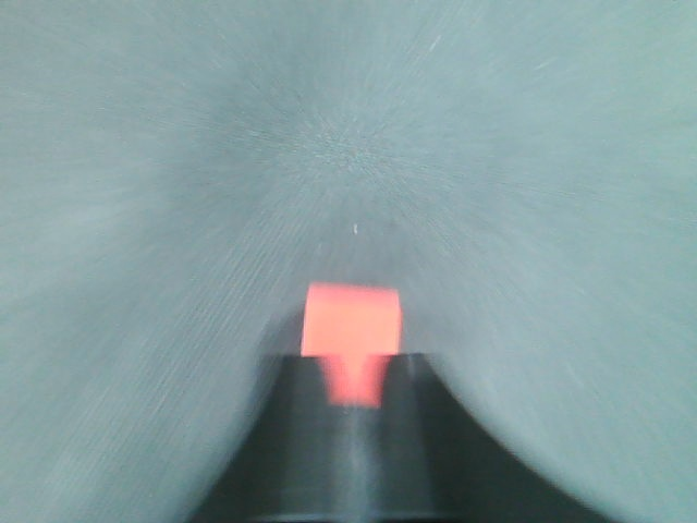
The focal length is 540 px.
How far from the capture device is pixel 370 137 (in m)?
0.257

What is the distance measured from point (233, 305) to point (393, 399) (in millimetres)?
137

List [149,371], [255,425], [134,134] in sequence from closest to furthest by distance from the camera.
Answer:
1. [255,425]
2. [149,371]
3. [134,134]

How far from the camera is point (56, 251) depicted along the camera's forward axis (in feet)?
0.771

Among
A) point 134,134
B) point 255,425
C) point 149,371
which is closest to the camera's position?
point 255,425

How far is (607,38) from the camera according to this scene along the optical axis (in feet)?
0.911

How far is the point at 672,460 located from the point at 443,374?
0.340ft

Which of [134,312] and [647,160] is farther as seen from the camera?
[647,160]

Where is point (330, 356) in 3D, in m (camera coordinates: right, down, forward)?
(-0.007, 0.042, 0.199)

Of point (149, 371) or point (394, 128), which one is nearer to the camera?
point (149, 371)

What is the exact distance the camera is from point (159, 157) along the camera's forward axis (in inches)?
9.76

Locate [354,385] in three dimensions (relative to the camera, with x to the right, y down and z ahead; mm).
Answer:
(2, 49, 188)

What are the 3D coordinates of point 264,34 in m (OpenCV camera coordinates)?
(-0.041, -0.102, 0.265)

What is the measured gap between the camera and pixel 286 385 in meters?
0.109

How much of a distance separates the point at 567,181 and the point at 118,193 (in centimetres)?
20.8

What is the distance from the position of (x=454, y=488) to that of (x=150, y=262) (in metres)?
0.190

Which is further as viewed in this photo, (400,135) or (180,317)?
(400,135)

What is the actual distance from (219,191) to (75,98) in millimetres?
80

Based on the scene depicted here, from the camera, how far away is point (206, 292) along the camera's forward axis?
235mm

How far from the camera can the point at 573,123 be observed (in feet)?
0.873

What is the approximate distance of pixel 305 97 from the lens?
259 mm

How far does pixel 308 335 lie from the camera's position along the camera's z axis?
20.1 cm

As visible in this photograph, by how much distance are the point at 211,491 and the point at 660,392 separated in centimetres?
22.7
